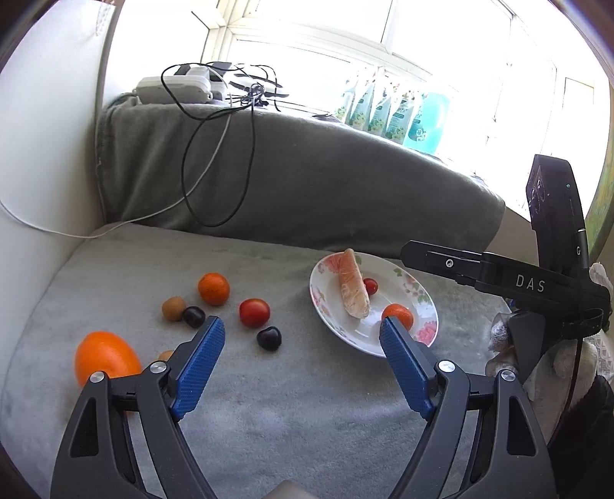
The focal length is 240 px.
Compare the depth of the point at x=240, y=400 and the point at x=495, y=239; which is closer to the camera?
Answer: Comparing the point at x=240, y=400 with the point at x=495, y=239, the nearer to the camera is the point at x=240, y=400.
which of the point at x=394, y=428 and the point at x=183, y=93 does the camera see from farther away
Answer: As for the point at x=394, y=428 and the point at x=183, y=93, the farther away is the point at x=183, y=93.
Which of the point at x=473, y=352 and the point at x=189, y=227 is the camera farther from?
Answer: Looking at the point at x=473, y=352 and the point at x=189, y=227, the one further back is the point at x=189, y=227.
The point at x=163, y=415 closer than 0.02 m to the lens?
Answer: nope
